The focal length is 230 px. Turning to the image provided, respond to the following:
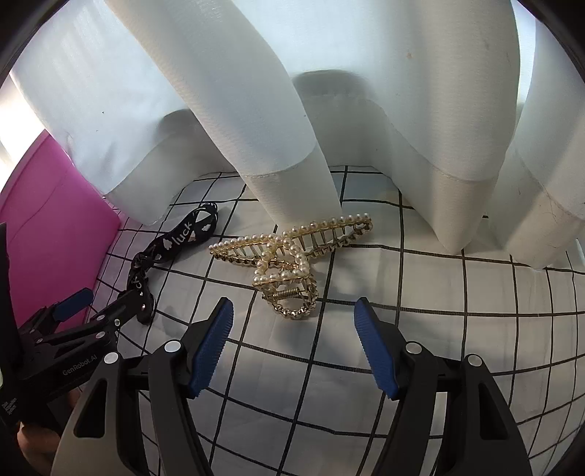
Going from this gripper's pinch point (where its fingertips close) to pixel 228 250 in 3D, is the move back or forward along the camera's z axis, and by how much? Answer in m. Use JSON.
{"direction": "forward", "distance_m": 0.026}

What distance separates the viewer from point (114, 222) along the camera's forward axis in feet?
0.818

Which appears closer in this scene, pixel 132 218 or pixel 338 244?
pixel 338 244

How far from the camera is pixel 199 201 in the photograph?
0.739 ft

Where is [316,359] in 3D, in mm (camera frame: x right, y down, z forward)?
(13, 67, 123)

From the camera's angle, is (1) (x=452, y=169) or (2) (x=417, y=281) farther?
(2) (x=417, y=281)

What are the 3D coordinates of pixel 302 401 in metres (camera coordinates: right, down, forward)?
(0.005, 0.091, 0.112)

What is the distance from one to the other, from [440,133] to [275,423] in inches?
6.85

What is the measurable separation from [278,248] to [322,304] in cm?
4.5

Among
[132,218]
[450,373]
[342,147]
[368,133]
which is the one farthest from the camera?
[132,218]

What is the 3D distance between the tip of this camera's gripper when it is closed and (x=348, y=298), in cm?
3.4

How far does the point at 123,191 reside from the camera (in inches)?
7.55

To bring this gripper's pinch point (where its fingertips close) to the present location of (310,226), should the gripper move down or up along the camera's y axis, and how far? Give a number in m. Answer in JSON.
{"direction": "up", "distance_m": 0.050}

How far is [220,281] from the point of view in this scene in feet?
0.551

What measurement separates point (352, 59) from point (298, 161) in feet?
0.313

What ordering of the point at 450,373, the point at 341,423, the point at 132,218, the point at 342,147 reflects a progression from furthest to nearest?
1. the point at 132,218
2. the point at 342,147
3. the point at 341,423
4. the point at 450,373

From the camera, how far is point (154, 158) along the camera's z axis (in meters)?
0.204

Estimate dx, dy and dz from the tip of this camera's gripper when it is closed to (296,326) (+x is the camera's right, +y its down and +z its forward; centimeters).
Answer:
(0.0, 1.3, 0.8)

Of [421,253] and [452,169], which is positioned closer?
[452,169]

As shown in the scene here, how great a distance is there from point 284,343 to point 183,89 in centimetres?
14.8

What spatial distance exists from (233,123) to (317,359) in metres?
0.132

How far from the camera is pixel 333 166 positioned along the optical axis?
201 mm

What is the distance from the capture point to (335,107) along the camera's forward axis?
0.151 metres

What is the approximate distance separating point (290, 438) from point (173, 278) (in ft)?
0.531

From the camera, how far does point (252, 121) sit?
0.274ft

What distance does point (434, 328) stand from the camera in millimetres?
112

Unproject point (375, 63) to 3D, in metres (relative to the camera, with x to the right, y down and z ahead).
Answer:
(0.044, -0.099, 0.084)
